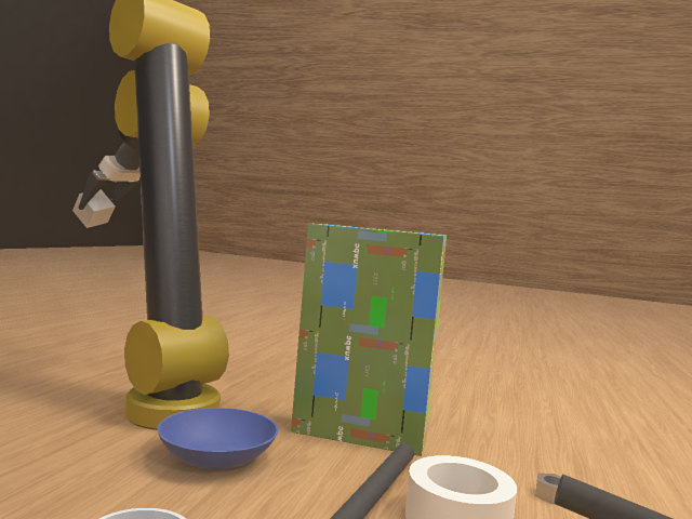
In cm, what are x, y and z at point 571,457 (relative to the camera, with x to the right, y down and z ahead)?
(32.6, 28.7, 82.7)

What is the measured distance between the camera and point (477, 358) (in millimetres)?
1430

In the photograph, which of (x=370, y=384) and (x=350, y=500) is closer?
(x=350, y=500)

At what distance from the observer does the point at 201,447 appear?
0.741 metres

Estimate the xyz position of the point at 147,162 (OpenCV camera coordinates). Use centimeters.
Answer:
(-29.1, -14.2, 83.8)

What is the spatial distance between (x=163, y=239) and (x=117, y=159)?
235 millimetres

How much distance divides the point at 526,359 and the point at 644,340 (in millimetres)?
735

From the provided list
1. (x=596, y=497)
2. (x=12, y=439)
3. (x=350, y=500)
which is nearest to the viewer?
(x=596, y=497)

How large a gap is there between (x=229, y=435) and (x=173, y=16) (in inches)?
24.07

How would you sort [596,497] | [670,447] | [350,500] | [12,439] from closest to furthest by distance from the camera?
[596,497], [350,500], [12,439], [670,447]

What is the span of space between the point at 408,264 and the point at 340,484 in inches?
11.56

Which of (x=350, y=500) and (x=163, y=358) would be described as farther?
(x=163, y=358)

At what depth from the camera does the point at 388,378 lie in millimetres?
790

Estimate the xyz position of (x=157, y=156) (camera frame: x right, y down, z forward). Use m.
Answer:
(-0.275, -0.151, 0.834)

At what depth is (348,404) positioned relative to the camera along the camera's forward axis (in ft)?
2.645

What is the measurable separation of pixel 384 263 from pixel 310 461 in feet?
0.910

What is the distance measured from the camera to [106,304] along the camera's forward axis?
172.4cm

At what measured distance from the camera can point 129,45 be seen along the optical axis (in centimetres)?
84.0

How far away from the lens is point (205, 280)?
8.249 feet

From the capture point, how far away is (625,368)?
57.87 inches

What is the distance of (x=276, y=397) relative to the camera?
98.4cm

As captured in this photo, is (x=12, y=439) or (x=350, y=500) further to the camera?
(x=12, y=439)

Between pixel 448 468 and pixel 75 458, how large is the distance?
44.2cm
